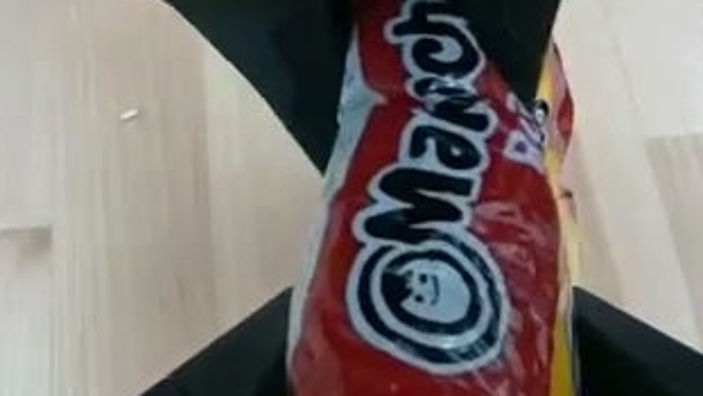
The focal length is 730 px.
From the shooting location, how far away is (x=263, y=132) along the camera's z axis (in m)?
0.233

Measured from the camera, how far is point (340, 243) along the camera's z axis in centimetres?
7.6

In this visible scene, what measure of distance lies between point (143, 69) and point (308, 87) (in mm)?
152

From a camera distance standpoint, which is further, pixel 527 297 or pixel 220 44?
pixel 220 44

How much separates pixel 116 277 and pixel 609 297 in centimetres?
14.7

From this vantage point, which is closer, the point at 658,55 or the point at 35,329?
the point at 35,329

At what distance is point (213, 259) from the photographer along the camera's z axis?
0.218 m

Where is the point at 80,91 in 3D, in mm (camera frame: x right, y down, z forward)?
(-86, -34, 233)

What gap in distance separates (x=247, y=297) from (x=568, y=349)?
0.145 meters

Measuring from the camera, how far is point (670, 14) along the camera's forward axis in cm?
25.8

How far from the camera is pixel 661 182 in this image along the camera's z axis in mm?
236

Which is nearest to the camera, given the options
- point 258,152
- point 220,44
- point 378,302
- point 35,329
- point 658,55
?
point 378,302

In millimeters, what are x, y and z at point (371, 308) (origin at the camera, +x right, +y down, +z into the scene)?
(2, 11, 72)

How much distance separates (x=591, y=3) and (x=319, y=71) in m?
0.190

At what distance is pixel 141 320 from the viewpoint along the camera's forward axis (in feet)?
0.690

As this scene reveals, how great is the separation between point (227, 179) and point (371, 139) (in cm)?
14.9

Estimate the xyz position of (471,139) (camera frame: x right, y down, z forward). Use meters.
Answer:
(0.014, -0.007, 0.083)

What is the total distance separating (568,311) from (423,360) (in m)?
0.022

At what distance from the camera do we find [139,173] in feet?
0.739

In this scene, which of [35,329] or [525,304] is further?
[35,329]

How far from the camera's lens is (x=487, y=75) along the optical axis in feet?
0.295

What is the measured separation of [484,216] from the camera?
0.078 meters

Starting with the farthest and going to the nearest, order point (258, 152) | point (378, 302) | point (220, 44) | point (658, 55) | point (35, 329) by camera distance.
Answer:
point (658, 55) > point (258, 152) > point (35, 329) > point (220, 44) > point (378, 302)
